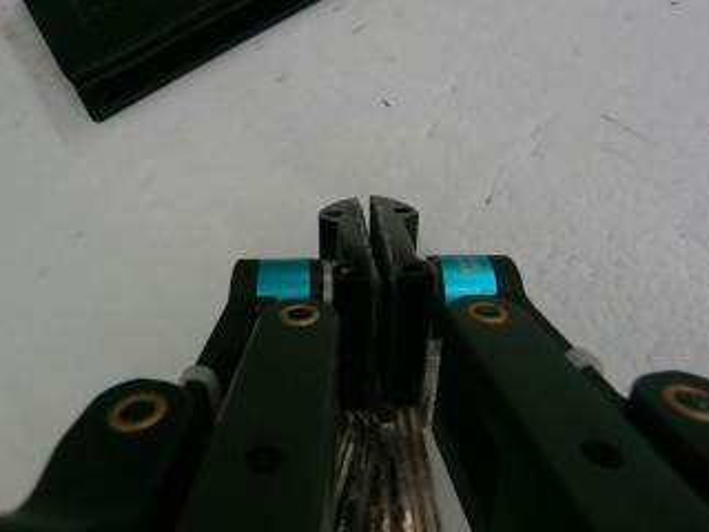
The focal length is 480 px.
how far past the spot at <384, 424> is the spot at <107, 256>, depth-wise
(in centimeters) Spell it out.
Four centimetres.
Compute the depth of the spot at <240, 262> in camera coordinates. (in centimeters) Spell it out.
Nine centimetres.
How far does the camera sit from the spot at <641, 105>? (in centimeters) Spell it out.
Fourteen centimetres.
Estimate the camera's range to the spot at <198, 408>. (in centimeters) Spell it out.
Six centimetres.
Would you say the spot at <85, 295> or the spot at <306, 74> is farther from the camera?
The spot at <306, 74>.
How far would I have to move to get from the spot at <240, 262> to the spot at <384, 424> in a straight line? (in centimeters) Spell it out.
Four centimetres.
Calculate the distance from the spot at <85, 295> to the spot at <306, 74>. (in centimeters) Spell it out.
Ten centimetres.
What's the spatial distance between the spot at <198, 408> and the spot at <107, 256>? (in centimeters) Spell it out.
Nine centimetres.
